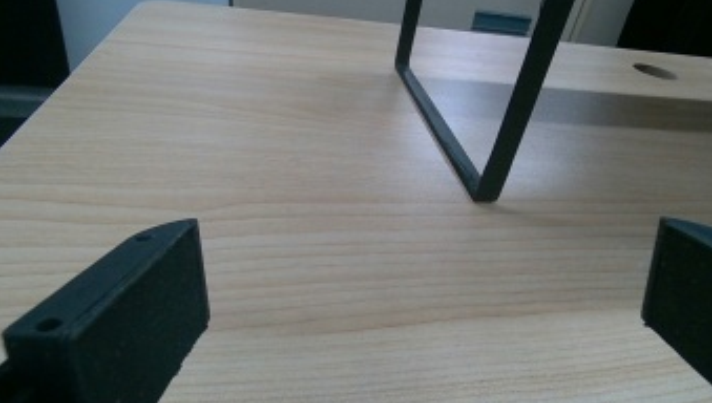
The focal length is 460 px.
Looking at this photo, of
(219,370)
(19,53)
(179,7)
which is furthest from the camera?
(19,53)

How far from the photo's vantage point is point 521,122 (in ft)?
0.553

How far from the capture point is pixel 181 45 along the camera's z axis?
311mm

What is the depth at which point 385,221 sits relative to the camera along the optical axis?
18.0 cm

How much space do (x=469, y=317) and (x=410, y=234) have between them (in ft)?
0.140

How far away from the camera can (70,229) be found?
15.6 centimetres

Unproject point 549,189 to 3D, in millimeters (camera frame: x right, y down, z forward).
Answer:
(93, -6, 215)

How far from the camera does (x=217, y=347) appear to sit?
0.125m

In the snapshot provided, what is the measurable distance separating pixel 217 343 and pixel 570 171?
192mm

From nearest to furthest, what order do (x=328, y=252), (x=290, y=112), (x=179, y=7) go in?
(x=328, y=252), (x=290, y=112), (x=179, y=7)

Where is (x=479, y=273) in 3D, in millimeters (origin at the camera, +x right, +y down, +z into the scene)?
(44, 26, 161)

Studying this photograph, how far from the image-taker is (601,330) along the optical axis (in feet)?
0.477

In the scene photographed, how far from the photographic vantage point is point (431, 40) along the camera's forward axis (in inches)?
15.34

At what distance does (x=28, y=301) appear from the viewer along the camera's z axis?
0.426ft

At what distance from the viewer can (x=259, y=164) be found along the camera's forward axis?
0.202m

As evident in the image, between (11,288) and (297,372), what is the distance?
0.086 meters

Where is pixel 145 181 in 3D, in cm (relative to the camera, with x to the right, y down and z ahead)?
(-8.2, -0.8, 18.2)

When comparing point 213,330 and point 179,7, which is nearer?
point 213,330

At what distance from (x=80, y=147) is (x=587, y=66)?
1.285ft

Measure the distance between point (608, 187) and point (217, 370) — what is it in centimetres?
19.9

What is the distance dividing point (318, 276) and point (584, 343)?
8.8 centimetres

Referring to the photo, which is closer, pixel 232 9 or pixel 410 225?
pixel 410 225

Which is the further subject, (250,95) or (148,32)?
(148,32)
